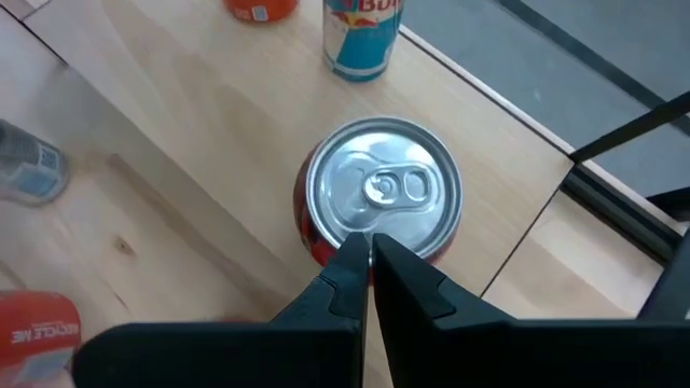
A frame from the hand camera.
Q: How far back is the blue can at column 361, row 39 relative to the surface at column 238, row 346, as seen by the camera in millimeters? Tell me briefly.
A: The blue can at column 361, row 39 is 187 millimeters farther back.
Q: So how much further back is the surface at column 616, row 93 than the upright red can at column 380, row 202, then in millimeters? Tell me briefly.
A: It's 1191 millimeters deeper.
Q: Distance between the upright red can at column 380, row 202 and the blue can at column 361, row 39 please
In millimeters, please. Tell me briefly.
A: The distance is about 144 millimeters.
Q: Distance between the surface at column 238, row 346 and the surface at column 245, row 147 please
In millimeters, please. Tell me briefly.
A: The distance is about 232 millimeters.
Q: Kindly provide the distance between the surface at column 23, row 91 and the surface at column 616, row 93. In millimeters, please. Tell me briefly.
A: About 1678 millimeters.
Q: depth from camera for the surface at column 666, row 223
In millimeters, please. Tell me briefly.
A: I'd estimate 277 millimeters.
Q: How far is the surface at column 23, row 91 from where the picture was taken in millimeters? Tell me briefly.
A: Roughly 313 millimeters.
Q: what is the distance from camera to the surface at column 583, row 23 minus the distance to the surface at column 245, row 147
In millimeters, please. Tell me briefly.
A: About 1150 millimeters.
